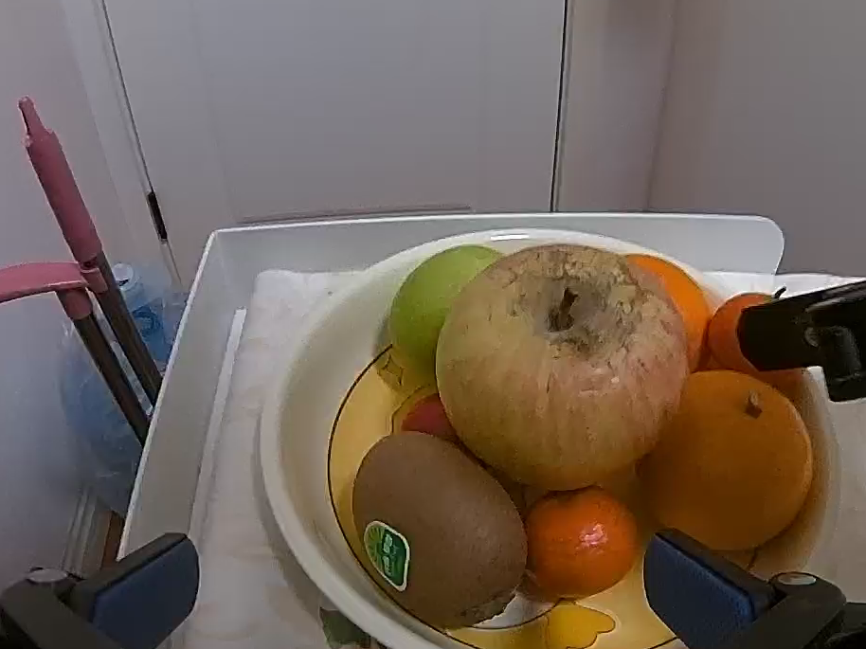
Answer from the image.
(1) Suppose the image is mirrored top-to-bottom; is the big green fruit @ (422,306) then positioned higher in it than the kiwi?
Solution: no
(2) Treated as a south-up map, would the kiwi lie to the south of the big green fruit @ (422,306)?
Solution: no
